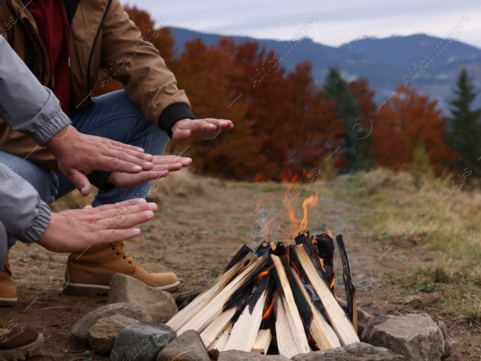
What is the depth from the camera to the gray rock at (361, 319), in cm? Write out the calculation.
Edges: (337, 299), (374, 318)
True span across the view ~ 21.8 cm
Span in the image = sqrt((374 - 337)**2 + (318 - 299)**2) = 42 px
Focal length ~ 440 px
Depth = focal length * true span / span in the image = 440 * 21.8 / 42 = 228.4 cm
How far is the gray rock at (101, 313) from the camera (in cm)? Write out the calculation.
Edges: (72, 335), (140, 306)
True span across the view ~ 34.1 cm
Span in the image = sqrt((140 - 72)**2 + (335 - 306)**2) = 74 px
Depth = focal length * true span / span in the image = 440 * 34.1 / 74 = 202.8 cm
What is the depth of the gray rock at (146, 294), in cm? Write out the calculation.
Edges: (109, 284), (175, 312)
True span across the view ~ 38.0 cm
Span in the image = sqrt((175 - 109)**2 + (312 - 284)**2) = 72 px
Depth = focal length * true span / span in the image = 440 * 38.0 / 72 = 232.2 cm
